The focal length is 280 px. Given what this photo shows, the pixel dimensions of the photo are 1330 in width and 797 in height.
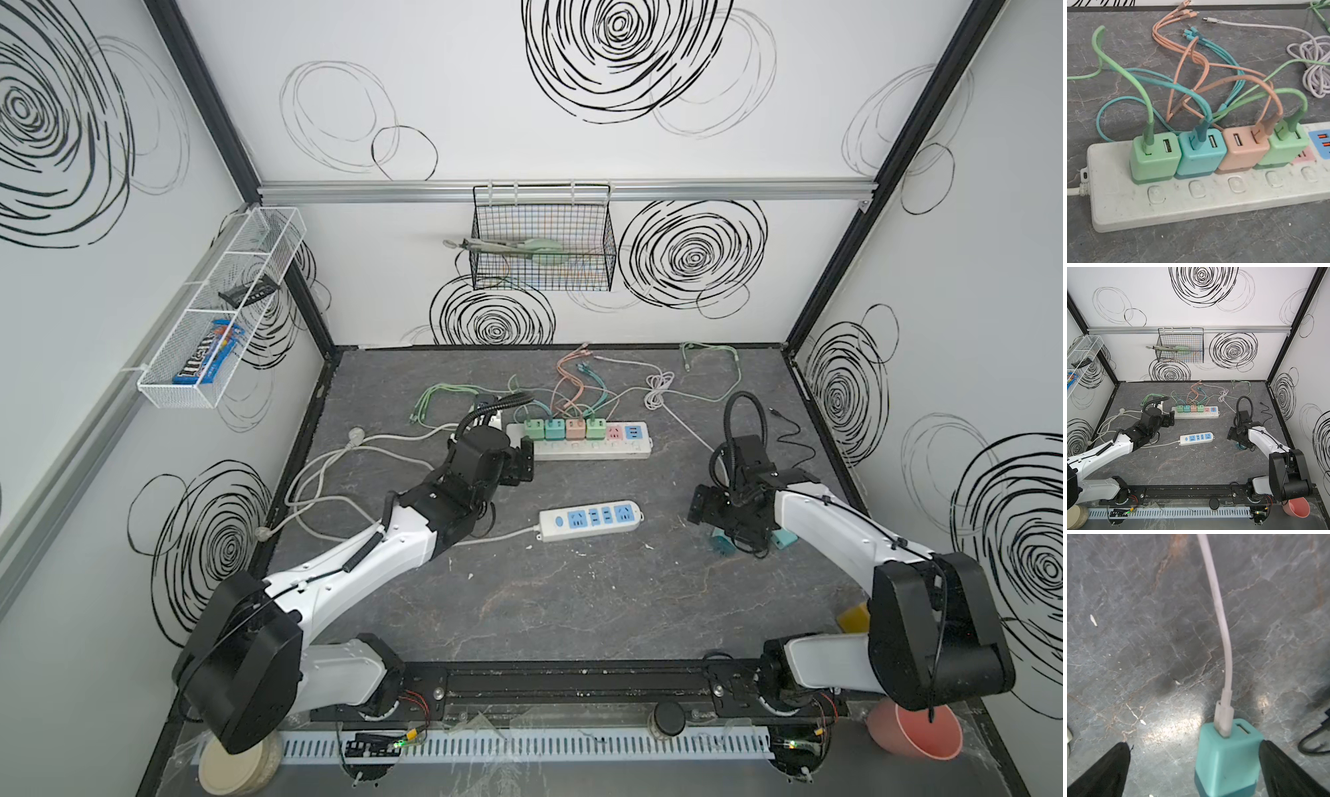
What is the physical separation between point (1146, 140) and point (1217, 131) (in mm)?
76

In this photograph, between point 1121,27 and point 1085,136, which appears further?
point 1121,27

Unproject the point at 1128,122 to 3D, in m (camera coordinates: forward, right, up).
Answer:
(0.340, -0.088, 0.011)

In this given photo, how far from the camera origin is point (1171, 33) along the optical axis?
0.45 metres

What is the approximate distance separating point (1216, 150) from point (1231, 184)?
5.6 cm

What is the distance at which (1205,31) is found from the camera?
0.48 m

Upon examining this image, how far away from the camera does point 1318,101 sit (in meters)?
0.46

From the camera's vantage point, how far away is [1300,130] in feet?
1.00

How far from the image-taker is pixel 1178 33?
0.46 metres

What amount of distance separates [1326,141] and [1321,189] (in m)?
0.06

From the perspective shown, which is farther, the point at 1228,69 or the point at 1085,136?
the point at 1228,69

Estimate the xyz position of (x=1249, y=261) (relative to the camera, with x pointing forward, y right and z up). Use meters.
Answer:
(0.302, 0.044, -0.116)

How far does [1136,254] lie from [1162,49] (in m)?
0.28

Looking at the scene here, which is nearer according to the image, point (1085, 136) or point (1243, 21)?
point (1085, 136)

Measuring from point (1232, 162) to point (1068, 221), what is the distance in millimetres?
167

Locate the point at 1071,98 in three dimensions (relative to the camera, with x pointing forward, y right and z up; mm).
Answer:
(332, -161, 39)

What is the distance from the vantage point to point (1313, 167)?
0.35 meters

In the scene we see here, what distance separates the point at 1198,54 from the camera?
412mm

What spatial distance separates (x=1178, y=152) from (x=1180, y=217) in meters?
0.07

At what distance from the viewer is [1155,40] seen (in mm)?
427

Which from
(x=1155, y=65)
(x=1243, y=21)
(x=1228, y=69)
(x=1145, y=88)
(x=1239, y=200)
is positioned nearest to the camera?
(x=1239, y=200)

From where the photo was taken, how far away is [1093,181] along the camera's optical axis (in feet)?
0.85

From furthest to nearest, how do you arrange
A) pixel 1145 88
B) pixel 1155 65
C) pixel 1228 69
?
pixel 1228 69, pixel 1155 65, pixel 1145 88
